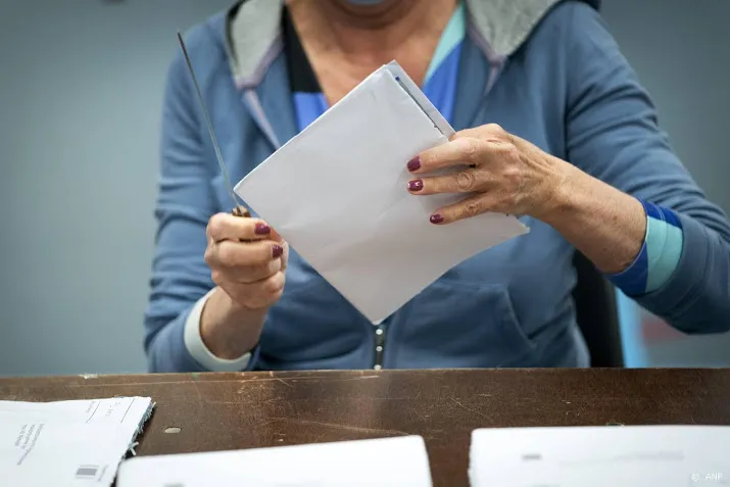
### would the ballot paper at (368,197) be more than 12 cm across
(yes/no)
Yes.

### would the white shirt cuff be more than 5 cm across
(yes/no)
Yes.

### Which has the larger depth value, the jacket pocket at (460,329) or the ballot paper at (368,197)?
The jacket pocket.

